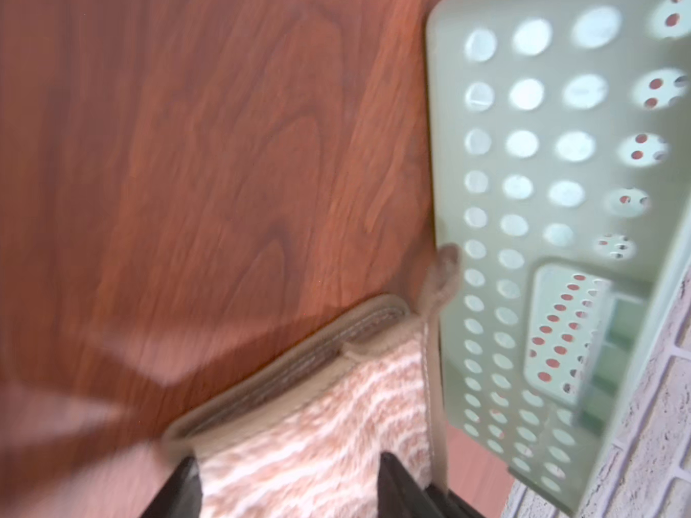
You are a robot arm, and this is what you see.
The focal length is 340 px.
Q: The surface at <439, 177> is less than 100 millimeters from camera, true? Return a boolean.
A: False
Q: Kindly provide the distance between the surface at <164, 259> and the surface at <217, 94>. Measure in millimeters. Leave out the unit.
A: 42
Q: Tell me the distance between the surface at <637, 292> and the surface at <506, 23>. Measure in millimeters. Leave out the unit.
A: 88
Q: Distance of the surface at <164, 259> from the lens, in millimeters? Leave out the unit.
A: 83
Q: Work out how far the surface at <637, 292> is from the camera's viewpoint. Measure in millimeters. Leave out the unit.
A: 123
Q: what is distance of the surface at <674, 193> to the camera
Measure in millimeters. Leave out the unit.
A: 105
